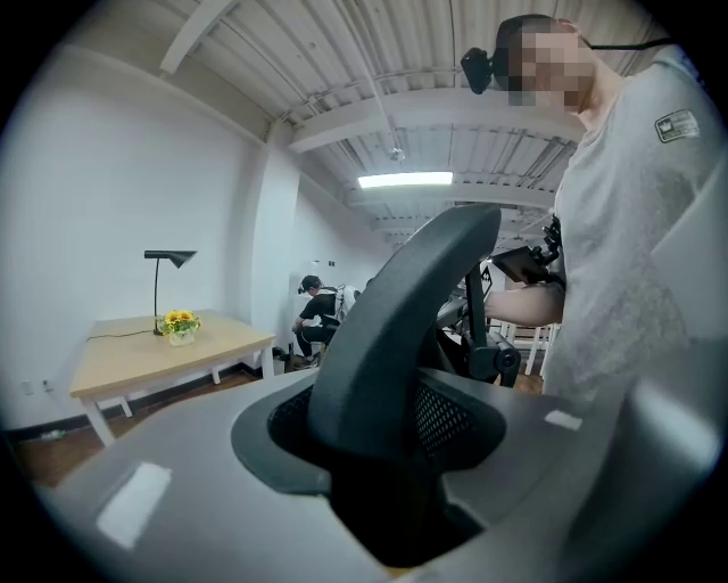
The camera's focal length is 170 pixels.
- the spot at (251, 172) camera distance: 5 ft
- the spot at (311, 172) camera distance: 7 ft
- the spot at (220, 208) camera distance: 4 ft
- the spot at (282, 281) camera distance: 6 ft
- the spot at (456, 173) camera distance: 8 ft
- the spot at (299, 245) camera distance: 8 ft
